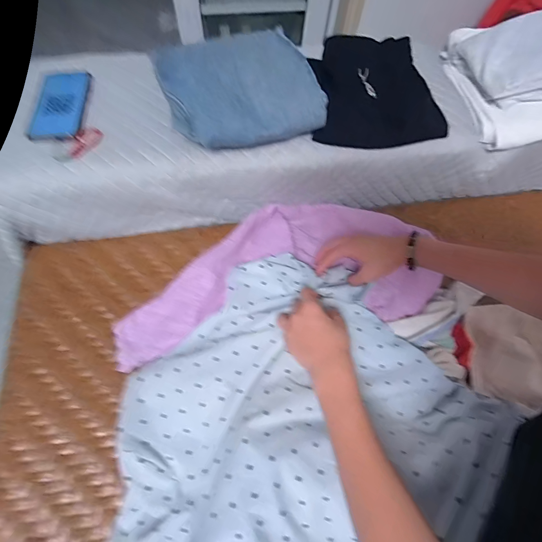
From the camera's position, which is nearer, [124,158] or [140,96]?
[124,158]

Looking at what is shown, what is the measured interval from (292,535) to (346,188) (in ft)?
1.79

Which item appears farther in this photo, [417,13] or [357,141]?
[417,13]

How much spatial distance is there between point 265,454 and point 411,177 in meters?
0.54

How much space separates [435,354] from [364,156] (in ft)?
1.16

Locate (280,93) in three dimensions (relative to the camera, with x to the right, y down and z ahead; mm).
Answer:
(15, -274, 467)

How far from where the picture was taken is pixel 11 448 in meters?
0.44

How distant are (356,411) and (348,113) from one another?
47.5 cm

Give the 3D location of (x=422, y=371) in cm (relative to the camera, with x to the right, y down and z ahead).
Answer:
(21.9, 14.6, 43.7)

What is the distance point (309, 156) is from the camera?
1.721 ft

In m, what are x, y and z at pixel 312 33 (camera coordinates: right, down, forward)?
(0.175, -0.997, 1.272)

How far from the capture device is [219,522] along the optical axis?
0.34m

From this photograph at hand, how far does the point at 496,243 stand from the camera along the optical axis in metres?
0.63

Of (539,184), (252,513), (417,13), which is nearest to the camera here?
(252,513)

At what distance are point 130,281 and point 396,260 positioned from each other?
0.46 meters

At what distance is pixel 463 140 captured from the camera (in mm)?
551

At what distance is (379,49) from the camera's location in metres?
0.54

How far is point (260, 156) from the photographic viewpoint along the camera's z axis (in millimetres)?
510

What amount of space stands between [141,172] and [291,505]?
0.51 metres

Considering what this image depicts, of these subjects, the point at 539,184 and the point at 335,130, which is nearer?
the point at 335,130

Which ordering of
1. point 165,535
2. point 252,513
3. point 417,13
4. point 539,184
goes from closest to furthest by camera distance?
point 252,513
point 165,535
point 539,184
point 417,13

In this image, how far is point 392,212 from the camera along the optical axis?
0.67 meters

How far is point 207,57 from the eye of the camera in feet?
1.59
